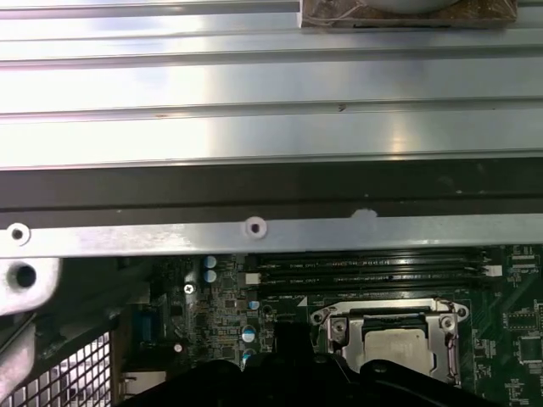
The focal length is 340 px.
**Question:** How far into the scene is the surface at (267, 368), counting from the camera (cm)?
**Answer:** 10.8 centimeters

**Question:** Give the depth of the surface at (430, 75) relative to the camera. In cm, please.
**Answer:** 25.4 centimeters

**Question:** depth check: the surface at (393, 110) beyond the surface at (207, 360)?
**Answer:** yes

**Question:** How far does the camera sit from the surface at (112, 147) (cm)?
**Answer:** 24.6 centimeters

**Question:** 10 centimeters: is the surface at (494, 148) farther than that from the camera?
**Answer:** yes

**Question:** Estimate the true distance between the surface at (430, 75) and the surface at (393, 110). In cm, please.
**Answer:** 4.0 centimeters

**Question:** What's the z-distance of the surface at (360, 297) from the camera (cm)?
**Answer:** 21.6 centimeters

